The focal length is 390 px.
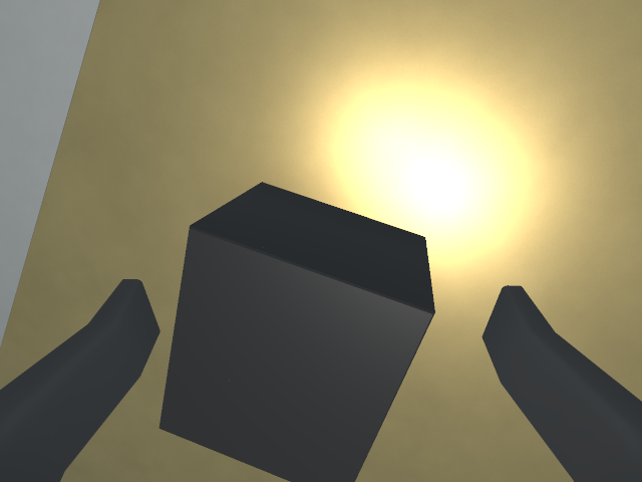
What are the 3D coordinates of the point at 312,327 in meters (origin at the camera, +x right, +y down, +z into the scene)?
(-0.004, 0.038, 0.170)

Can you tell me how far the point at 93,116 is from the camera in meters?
0.257

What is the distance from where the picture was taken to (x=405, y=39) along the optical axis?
0.672 feet

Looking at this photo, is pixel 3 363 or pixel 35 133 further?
pixel 35 133

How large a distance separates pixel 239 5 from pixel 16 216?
1.484 meters

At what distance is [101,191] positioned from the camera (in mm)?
276

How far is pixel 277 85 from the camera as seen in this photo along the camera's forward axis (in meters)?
0.226

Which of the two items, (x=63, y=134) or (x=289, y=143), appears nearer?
(x=289, y=143)

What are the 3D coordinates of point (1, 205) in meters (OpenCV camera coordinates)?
(-1.084, -0.121, 1.317)

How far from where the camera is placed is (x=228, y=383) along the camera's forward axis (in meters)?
0.191

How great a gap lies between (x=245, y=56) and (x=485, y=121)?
0.458 feet

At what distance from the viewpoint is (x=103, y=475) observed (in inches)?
15.50

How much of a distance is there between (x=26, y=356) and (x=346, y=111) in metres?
0.361

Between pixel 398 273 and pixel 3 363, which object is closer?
pixel 398 273

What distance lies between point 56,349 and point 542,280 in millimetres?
243

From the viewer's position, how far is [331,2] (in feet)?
0.675

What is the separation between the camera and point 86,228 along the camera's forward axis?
29.0cm
